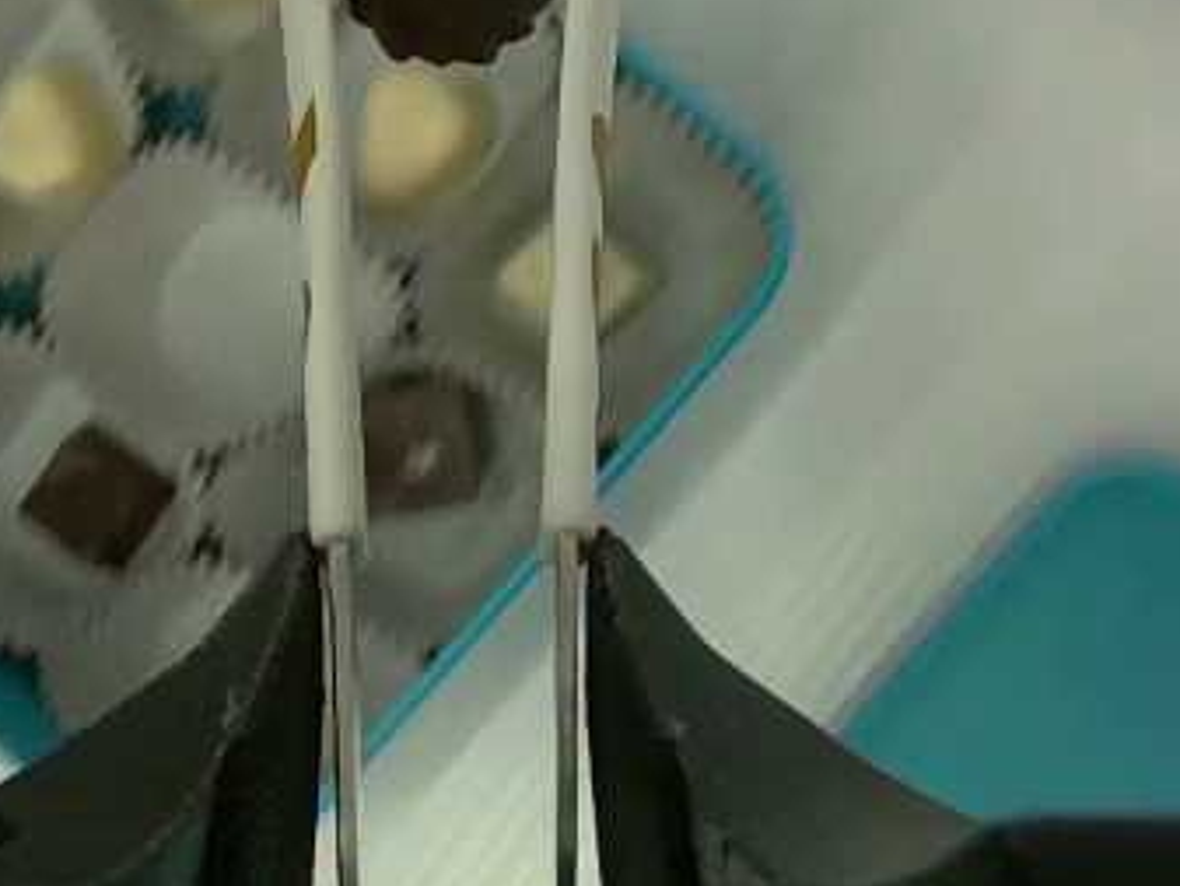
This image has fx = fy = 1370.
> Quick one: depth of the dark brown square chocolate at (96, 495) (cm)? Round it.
~31 centimeters
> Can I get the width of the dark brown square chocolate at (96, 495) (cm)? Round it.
~3 centimeters
